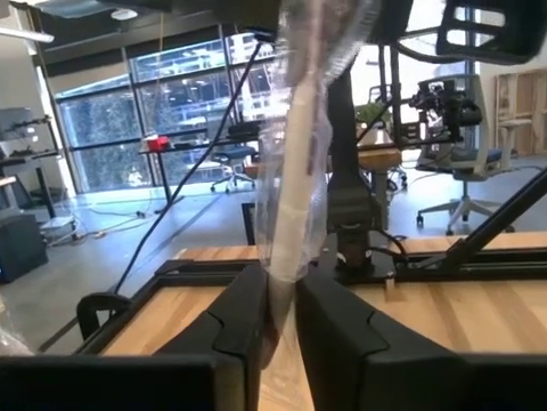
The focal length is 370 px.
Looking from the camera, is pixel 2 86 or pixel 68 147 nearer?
pixel 2 86

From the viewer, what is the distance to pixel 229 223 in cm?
346.0

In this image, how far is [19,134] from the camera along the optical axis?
3385 mm

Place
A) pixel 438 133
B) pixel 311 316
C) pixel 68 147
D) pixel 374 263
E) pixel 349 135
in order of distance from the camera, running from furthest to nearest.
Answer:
pixel 68 147, pixel 438 133, pixel 374 263, pixel 349 135, pixel 311 316

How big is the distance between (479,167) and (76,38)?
4.680 metres

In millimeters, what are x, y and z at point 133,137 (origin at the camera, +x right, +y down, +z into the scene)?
(-1820, -883, 4692)

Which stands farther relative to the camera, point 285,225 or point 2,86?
point 2,86

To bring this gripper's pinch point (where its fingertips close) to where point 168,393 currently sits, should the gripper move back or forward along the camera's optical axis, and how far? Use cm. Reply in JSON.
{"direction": "back", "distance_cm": 7.5}

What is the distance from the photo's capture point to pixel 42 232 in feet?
11.575

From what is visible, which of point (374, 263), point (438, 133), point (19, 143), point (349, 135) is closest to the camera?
point (349, 135)

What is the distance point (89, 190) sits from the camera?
493.2 cm

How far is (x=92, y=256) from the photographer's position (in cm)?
319.7

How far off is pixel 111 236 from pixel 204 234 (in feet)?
3.604

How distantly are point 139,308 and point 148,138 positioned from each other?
3.753 metres

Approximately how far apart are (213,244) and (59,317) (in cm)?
121.7

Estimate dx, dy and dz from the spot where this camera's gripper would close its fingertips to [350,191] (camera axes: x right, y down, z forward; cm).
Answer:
(11.3, -4.1, 45.8)

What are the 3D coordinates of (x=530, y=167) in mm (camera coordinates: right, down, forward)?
(2460, -365, 3698)

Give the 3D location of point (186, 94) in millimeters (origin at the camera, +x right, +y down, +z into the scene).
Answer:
(-1071, -1360, 4465)

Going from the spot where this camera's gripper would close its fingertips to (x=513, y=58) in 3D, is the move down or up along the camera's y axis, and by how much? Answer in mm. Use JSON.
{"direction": "up", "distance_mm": 79}

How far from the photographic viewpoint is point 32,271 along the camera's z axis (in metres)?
3.025

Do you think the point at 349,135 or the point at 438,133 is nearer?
the point at 349,135

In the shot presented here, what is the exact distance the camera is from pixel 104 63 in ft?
14.832

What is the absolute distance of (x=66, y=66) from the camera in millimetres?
4595

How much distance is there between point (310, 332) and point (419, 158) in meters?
2.861

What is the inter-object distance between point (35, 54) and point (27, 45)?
0.136 meters

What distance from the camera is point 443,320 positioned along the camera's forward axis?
1.638 ft

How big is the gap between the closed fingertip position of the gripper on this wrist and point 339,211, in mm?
476
